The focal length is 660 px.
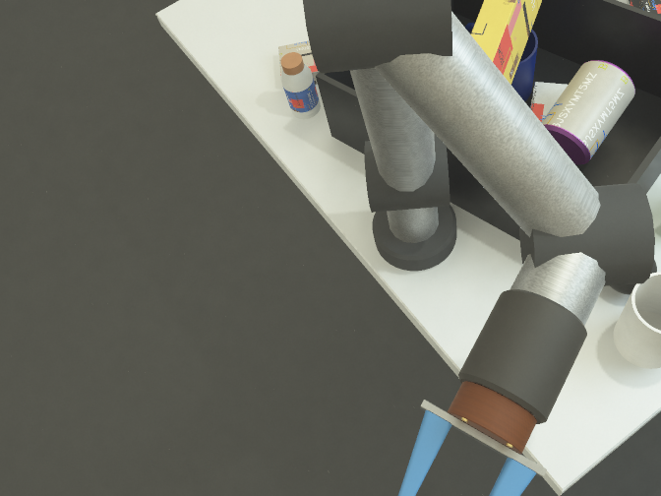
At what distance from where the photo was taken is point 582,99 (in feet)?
2.50

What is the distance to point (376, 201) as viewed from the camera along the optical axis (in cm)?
69.6

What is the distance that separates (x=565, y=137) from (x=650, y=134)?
0.546 feet

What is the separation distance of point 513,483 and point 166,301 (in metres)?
1.40

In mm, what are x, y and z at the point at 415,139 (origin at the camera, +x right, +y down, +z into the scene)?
(73, -94, 561)

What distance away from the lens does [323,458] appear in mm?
1464

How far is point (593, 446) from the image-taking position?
0.67 m

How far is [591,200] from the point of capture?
0.47m

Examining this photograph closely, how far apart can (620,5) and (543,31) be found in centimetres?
12.9

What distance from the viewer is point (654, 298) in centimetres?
69.7

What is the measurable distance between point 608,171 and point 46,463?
140.7cm

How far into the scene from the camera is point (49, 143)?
6.913ft

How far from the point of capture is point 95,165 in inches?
79.71

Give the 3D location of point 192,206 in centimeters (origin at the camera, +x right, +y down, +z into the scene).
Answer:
(-39.2, -11.9, 188.3)

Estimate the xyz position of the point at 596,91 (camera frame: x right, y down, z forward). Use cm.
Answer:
(31.4, -18.5, 76.1)

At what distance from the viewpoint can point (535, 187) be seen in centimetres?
45.5
